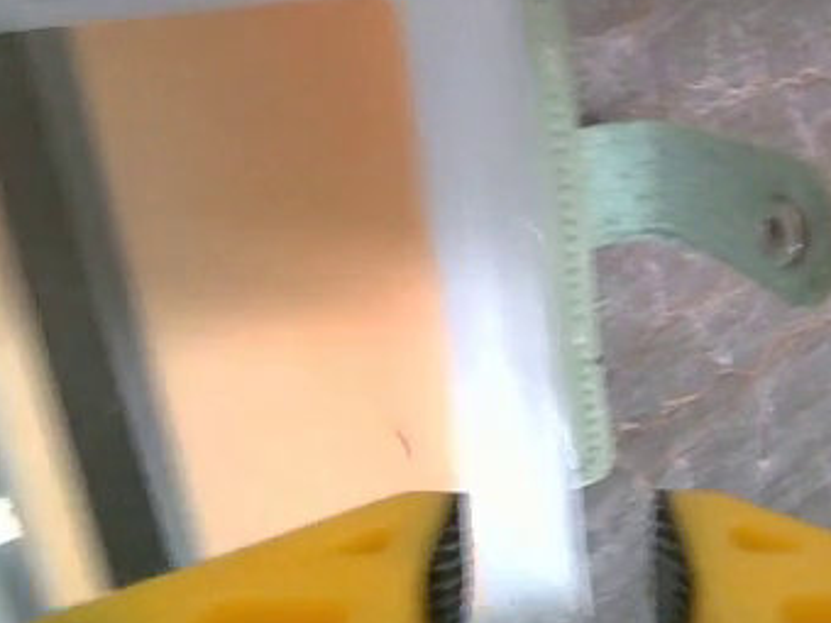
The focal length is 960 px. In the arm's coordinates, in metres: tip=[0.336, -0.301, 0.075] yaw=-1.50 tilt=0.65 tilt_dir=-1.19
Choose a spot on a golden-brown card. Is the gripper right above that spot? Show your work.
Golden-brown card: pixel (240, 250)
Spot straight below the gripper: (339, 348)
Gap right in the image ≈ -0.012 m
Gap up in the image ≈ 0.018 m
Image right, in the arm's axes = (cos(yaw), sin(yaw)) = (cos(-1.50), sin(-1.50)) = (0.071, -0.997)
Image up, in the arm's axes = (-sin(yaw), cos(yaw)) = (0.997, 0.071)
Move = gap right · image right + gap up · image up = -0.012 · (0.071, -0.997) + 0.018 · (0.997, 0.071) = (0.017, 0.013) m
Goal = tip + move = (0.336, -0.301) + (0.017, 0.013) = (0.353, -0.288) m
Length of the move = √(0.017² + 0.013²) = 0.021 m
Lined up (within 0.02 m)? 0.021 ≥ 0.02, so no
